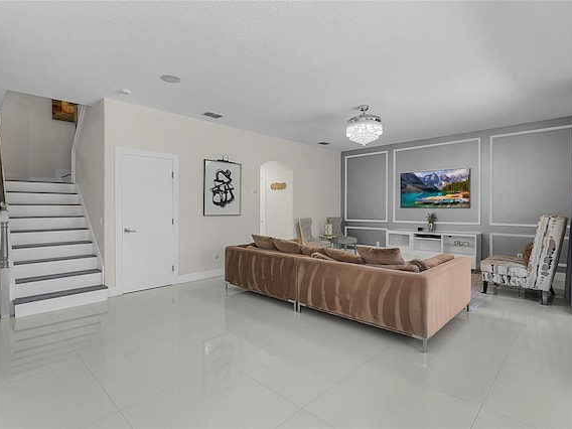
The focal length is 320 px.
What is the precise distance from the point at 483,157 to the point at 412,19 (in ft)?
15.0

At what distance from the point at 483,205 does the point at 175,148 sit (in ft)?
18.9

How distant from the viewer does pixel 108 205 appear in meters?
4.61

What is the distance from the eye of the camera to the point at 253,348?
9.40 feet

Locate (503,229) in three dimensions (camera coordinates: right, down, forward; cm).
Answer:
(405, 27, 591)

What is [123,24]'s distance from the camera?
2676 millimetres

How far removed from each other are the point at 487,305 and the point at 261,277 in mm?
2912

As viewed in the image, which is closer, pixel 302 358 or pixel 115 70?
pixel 302 358

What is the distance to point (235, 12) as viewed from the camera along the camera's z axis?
2479 millimetres

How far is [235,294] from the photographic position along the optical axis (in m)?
4.66

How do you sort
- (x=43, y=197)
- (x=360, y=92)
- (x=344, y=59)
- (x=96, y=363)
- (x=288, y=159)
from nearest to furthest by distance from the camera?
(x=96, y=363) < (x=344, y=59) < (x=360, y=92) < (x=43, y=197) < (x=288, y=159)

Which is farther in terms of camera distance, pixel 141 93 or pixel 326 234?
pixel 326 234

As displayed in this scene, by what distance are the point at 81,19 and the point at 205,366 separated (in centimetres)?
294

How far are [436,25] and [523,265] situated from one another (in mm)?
3403

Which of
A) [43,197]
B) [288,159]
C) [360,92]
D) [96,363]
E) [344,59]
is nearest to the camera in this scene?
[96,363]

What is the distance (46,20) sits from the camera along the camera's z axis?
2.64 meters

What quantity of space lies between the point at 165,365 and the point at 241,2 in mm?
2823

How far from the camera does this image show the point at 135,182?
15.9 feet

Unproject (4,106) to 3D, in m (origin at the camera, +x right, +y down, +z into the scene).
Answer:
(-5.46, -2.10, 6.37)

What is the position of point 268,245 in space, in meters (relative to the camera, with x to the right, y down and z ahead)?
(-0.24, 0.42, 4.42)

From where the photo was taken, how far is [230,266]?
4695 mm

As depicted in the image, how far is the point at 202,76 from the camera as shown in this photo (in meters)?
3.69
